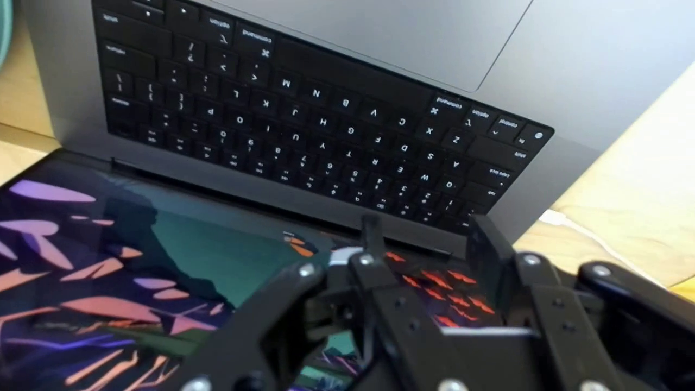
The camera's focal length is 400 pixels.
1. Work out how far pixel (562, 253) is from the camera's viewpoint. Round it.
The depth is 35 cm.
2. From the camera, how far is pixel (374, 39)? Round it.
22 cm, roughly.
3. Please tell me the depth of pixel (478, 227) as seen from the camera. Round it.
About 15 cm.
4. What's the distance to the keyboard located at (304, 114) from the camera position? Round it.
Roughly 25 cm.
5. Need the closer of pixel (500, 268) and pixel (343, 75) to the camera.
Closer: pixel (500, 268)
6. From where this photo was taken, how far away is pixel (644, 38)? Round it.
It's roughly 21 cm from the lens.
7. Say how far pixel (391, 136) is from the keyboard located at (304, 114). Round it.
About 6 cm, straight-line.
